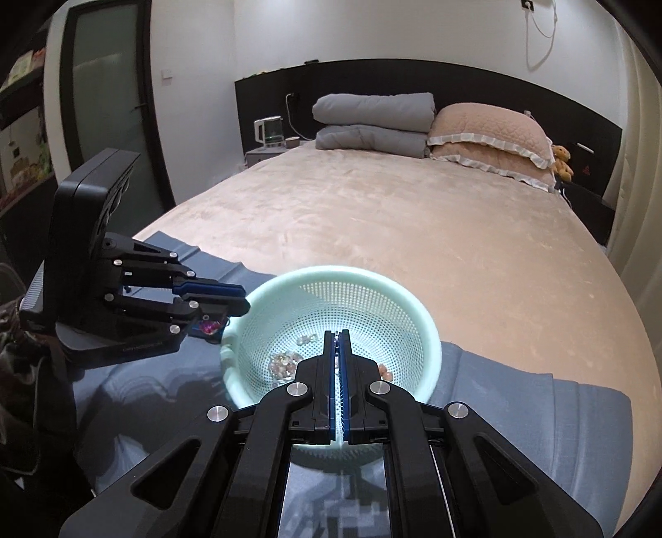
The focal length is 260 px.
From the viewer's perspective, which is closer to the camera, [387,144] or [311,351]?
[311,351]

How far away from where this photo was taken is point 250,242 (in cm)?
50.9

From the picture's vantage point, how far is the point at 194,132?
1548 millimetres

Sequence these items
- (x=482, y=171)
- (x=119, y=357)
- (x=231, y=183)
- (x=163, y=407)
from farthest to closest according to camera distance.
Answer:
(x=482, y=171) → (x=231, y=183) → (x=163, y=407) → (x=119, y=357)

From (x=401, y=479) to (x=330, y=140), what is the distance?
1386mm

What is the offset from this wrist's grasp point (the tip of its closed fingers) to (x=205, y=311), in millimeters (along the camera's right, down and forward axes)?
(-89, -11, 34)

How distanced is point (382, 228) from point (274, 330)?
0.335 m

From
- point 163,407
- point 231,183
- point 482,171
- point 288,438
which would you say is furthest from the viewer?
point 482,171

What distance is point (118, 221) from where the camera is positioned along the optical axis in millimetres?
1235

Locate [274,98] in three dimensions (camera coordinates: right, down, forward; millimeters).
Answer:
(-438, -1397, 1612)

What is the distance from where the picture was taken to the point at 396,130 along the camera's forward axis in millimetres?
1077

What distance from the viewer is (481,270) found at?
0.405m

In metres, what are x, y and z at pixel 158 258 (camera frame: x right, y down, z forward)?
(-0.138, -0.014, 0.171)

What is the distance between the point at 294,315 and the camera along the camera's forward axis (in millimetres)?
317

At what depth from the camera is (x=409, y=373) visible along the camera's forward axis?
23.5cm

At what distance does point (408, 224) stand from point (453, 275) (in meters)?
0.183

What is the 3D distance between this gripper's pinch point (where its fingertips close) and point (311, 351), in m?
0.182

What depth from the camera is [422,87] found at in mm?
1133

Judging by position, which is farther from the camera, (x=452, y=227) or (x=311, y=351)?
(x=452, y=227)

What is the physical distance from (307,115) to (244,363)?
1857 mm

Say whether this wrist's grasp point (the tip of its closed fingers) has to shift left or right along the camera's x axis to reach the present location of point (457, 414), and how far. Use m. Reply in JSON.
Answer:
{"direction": "right", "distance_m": 0.038}

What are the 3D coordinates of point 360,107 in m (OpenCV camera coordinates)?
(0.153, -0.841, 1.063)

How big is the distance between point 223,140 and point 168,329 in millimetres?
2233

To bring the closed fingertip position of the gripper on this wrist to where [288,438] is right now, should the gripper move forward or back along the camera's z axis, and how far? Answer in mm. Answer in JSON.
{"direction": "back", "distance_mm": 66}

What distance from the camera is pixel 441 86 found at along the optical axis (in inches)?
42.44

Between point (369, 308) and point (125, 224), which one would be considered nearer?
point (369, 308)

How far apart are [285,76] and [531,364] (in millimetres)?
2120
